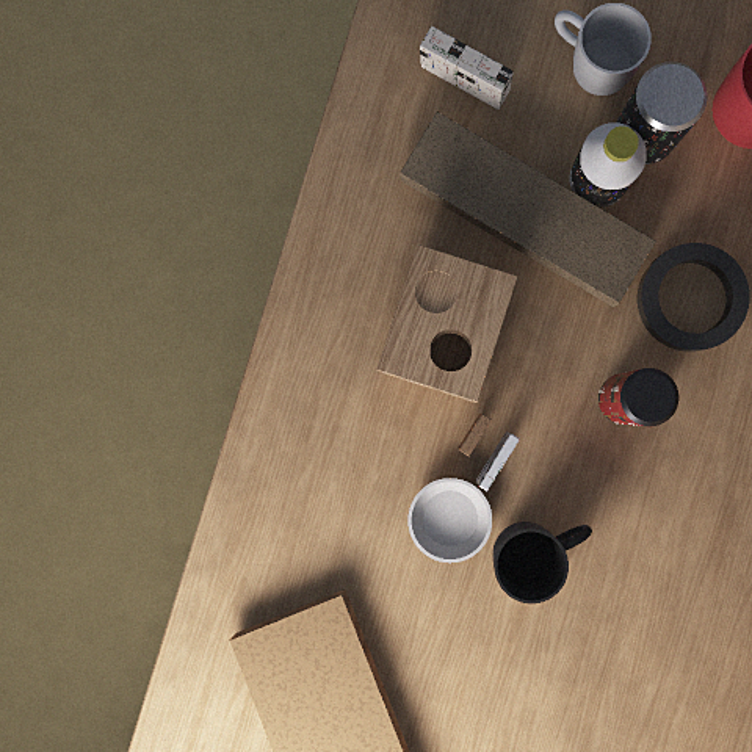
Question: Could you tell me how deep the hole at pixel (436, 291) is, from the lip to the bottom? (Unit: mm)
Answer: About 3 mm.

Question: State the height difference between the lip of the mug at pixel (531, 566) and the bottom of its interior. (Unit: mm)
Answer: About 70 mm.

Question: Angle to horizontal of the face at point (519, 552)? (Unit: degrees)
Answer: About 0 deg.

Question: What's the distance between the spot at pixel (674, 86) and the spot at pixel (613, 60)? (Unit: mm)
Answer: About 142 mm.

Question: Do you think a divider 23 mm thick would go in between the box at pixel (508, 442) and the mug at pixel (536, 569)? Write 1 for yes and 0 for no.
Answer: 1

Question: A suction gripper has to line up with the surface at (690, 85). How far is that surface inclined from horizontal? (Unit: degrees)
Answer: About 1 deg.

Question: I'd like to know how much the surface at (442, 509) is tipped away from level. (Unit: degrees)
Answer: About 0 deg.

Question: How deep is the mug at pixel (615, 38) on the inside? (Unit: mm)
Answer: About 71 mm.

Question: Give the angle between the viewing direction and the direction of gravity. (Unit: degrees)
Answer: About 5 deg.

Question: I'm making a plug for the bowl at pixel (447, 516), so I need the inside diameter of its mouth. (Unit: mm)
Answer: About 79 mm.

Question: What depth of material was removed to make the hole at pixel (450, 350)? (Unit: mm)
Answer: About 46 mm.

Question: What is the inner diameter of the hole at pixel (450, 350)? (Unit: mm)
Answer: About 41 mm.

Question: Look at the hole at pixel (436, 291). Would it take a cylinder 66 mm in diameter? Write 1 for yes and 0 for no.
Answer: 0

